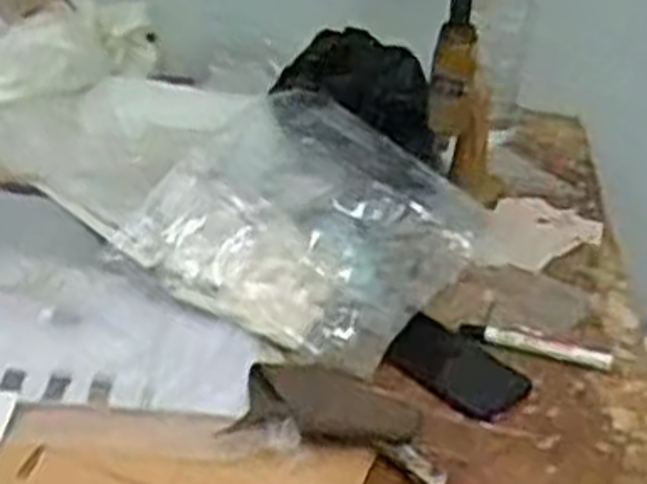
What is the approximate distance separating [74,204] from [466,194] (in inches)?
16.66

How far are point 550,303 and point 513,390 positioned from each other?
0.143 metres

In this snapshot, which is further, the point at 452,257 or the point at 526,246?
the point at 526,246

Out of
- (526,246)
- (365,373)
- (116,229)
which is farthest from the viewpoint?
(526,246)

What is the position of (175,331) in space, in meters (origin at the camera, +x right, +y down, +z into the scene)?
(-0.137, 0.084, 1.014)

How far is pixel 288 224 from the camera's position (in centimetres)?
109.4

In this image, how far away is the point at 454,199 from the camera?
3.863 feet

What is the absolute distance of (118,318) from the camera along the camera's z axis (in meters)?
1.026

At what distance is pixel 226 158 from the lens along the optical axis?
117.4 centimetres

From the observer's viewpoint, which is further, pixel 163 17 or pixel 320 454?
pixel 163 17

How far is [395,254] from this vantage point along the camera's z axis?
43.22 inches

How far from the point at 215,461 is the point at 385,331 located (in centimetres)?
22.6

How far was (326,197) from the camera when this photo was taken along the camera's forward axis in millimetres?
1106

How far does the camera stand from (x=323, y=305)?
1020 millimetres

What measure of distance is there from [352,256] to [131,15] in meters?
0.578

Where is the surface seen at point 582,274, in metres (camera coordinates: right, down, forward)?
(0.270, 0.034, 1.168)

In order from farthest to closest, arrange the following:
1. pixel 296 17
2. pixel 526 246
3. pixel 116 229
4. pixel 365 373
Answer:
pixel 296 17, pixel 526 246, pixel 116 229, pixel 365 373

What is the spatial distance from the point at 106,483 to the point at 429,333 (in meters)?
0.351

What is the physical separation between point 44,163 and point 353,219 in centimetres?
34.9

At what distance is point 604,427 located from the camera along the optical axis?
0.963 meters

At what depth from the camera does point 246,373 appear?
98.0cm

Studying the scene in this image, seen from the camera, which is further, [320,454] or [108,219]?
[108,219]

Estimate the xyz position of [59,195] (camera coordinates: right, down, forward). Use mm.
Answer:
(-281, -49, 1150)
